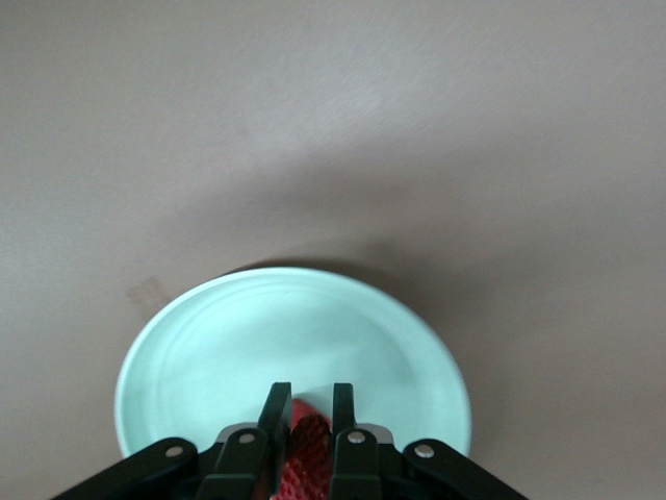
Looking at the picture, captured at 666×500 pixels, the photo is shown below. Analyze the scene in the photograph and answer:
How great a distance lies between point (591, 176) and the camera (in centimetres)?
21.0

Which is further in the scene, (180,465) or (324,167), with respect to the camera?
(324,167)

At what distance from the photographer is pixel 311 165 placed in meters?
0.214

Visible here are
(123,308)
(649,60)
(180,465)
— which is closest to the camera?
(180,465)

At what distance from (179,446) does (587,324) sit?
223 millimetres

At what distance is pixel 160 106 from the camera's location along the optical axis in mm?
210

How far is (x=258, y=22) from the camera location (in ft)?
0.649

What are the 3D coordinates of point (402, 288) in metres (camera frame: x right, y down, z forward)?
(0.037, 0.019, 0.229)

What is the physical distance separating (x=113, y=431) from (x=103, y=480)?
0.196 m

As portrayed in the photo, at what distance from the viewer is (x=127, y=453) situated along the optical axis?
0.744 ft

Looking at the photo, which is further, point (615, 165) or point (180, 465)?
point (615, 165)

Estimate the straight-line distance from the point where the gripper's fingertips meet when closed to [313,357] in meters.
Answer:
0.072

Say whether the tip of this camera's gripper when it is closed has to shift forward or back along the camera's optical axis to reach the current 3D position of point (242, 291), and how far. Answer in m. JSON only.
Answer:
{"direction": "forward", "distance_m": 0.056}

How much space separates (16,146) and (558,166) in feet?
0.953

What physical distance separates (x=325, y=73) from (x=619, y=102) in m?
0.148

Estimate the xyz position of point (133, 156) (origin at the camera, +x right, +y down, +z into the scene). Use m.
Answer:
(-0.109, -0.053, 0.217)

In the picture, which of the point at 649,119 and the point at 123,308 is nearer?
the point at 649,119

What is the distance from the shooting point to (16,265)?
23.5cm

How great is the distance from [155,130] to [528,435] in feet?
0.926

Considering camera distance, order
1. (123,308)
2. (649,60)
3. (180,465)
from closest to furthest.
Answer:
(180,465), (649,60), (123,308)

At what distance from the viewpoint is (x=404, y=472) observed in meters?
0.108

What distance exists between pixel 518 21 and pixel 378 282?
5.83 inches

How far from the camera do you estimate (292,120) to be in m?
0.209

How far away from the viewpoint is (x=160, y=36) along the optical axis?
0.201 metres

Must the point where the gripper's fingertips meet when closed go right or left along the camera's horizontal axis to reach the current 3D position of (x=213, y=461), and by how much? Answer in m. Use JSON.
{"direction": "left", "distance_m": 0.024}

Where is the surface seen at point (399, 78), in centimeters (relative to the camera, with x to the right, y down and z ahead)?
(3.2, -8.8, 20.2)

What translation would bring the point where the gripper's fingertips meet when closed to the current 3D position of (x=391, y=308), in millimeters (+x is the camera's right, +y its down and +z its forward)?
(39, -34, 45)
